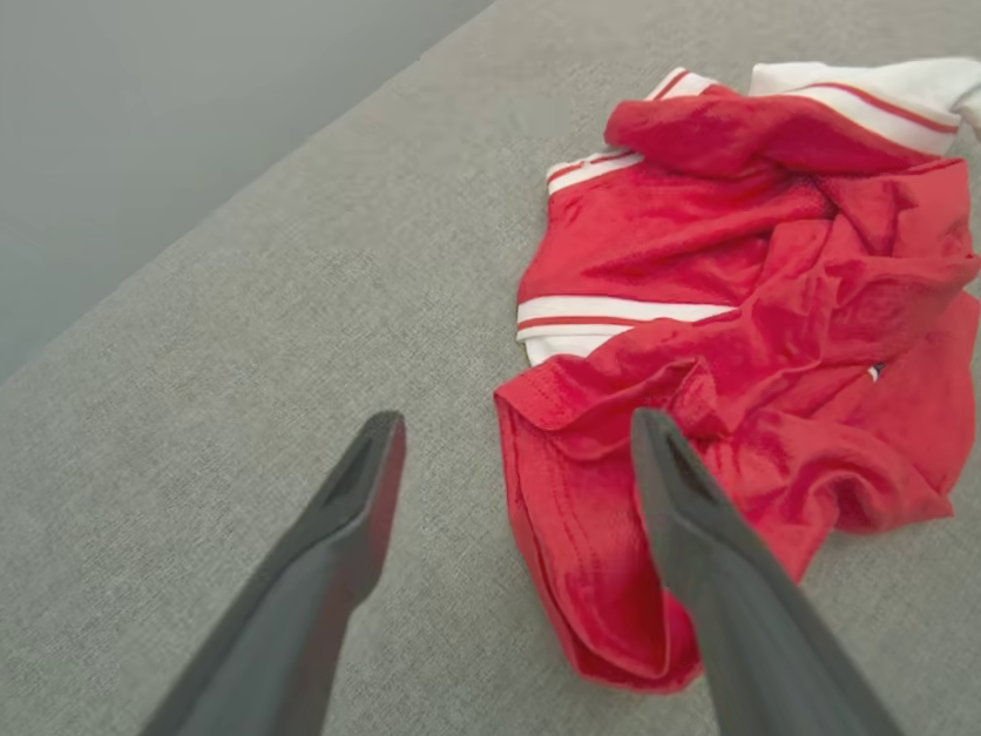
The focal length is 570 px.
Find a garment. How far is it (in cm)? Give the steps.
Location: (805, 377)
Edges: (518, 339), (972, 395)
Apparent span = √((972 − 518)² + (395 − 339)²) = 457 px
Real span ≈ 17.7 cm
Distance from the camera = focal length × real span / apparent span = 570 × 17.7 / 457 = 22.1 cm
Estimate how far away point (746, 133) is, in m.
0.240
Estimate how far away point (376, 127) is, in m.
0.338
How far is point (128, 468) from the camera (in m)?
0.249
